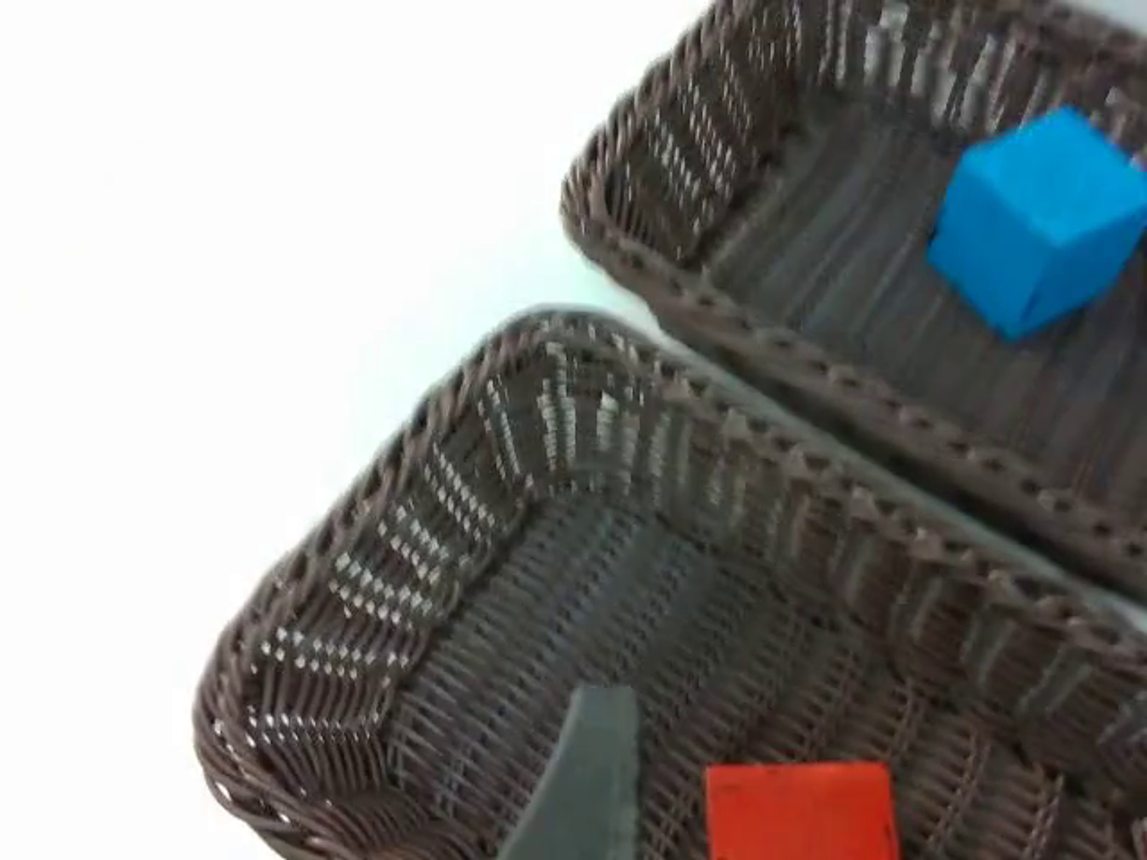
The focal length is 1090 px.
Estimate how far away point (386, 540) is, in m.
0.353
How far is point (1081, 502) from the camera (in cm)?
32.4
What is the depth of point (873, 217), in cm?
43.6
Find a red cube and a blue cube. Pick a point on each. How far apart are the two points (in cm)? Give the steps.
Red cube: pixel (798, 816), depth ≈ 29.6 cm
Blue cube: pixel (1040, 215), depth ≈ 36.5 cm
Gap in the image plane ≈ 20.1 cm
Depth gap = 36.5 - 29.6 = 6.9 cm
Total distance = √(gap in the image plane² + depth gap²) = √(20.1² + 6.9²) = 21.3 cm
